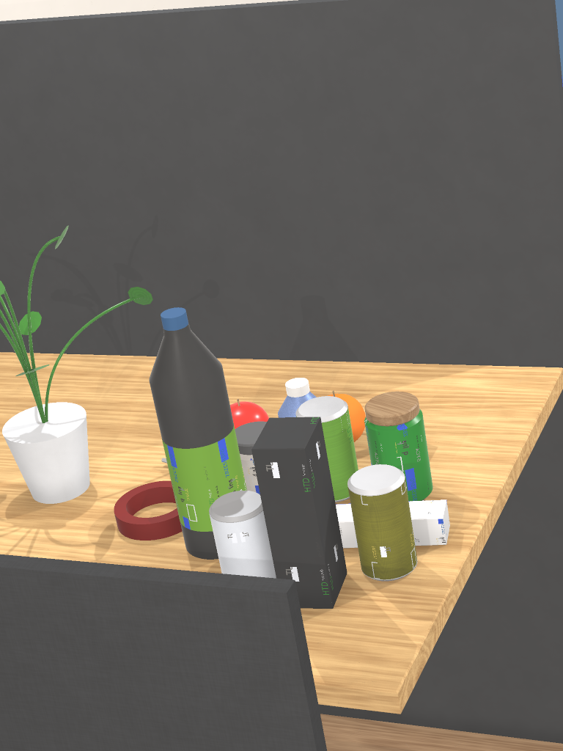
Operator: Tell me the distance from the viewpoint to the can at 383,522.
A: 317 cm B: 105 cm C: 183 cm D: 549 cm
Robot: C
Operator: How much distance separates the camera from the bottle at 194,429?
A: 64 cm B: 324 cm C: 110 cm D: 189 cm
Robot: D
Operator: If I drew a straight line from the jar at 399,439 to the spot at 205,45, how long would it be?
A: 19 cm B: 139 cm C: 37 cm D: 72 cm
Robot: D
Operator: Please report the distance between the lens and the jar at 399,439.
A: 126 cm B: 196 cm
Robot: B
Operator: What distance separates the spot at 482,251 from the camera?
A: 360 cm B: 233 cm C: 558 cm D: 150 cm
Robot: B
